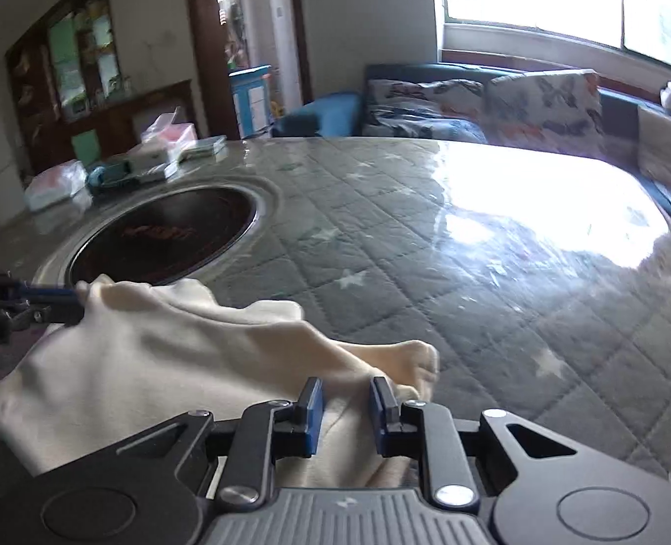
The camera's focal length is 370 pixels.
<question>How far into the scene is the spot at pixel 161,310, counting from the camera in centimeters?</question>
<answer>22.3 centimeters</answer>
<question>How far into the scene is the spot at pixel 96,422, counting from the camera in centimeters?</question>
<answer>14.5 centimeters</answer>
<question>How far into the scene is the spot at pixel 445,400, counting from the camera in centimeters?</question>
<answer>18.6 centimeters</answer>
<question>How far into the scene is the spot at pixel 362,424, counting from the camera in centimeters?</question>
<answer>14.4 centimeters</answer>
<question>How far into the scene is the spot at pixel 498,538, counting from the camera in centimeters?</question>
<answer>4.2 centimeters</answer>
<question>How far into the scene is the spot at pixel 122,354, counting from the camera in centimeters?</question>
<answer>19.6 centimeters</answer>
